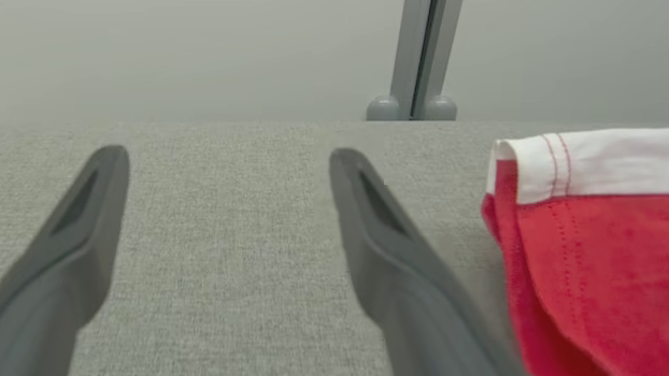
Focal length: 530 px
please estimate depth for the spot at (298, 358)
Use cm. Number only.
20.3
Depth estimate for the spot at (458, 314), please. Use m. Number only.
0.075
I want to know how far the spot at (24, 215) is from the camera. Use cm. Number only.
25.6
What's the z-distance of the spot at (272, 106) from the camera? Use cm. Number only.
64.5
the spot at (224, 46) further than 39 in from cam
No
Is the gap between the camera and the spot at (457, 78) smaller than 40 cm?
No
